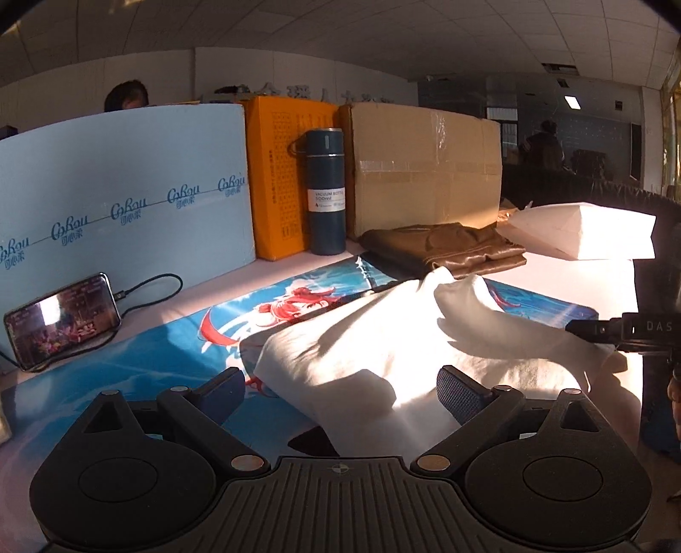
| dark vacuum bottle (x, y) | column 326, row 192 |
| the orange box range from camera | 501mm |
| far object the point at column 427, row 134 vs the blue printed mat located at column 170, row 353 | The point at column 427, row 134 |
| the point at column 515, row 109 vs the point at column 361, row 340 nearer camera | The point at column 361, row 340 |
